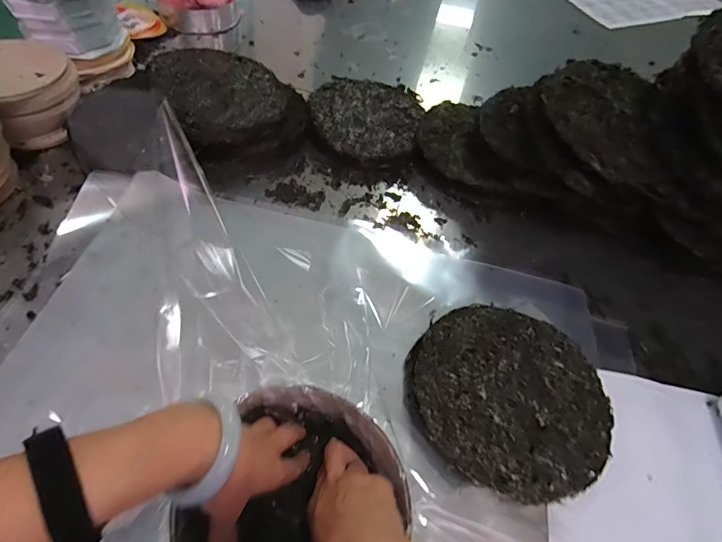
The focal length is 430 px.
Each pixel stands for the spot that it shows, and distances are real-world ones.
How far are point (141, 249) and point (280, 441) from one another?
0.326 metres

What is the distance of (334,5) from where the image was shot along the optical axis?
3.412ft

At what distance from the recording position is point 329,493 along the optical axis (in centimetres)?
34.8

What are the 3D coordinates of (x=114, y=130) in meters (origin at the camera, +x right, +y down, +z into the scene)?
(-0.366, -0.209, 0.607)

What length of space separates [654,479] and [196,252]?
1.889 ft

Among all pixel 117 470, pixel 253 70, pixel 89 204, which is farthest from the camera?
pixel 253 70

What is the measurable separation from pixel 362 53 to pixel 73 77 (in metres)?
0.558

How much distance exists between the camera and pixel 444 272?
0.602m

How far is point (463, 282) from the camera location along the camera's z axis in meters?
0.599

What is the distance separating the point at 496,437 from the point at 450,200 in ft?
1.205

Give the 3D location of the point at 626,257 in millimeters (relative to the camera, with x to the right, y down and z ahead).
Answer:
(395, -20, 693)

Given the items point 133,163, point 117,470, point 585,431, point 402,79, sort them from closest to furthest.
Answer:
point 117,470 < point 585,431 < point 133,163 < point 402,79

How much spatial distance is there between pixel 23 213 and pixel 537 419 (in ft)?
2.253

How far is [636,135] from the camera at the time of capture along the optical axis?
0.593 m

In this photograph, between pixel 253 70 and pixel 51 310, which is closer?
pixel 51 310

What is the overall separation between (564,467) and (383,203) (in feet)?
1.319

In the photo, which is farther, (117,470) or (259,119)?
(259,119)

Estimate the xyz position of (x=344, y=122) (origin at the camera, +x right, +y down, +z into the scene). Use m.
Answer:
(-0.028, -0.245, 0.711)

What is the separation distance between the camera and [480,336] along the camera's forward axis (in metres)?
0.518

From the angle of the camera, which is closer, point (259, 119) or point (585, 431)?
point (585, 431)

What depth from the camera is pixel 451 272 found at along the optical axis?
0.606 meters

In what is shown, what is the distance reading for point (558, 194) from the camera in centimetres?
65.7

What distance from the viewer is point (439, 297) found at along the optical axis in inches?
22.58
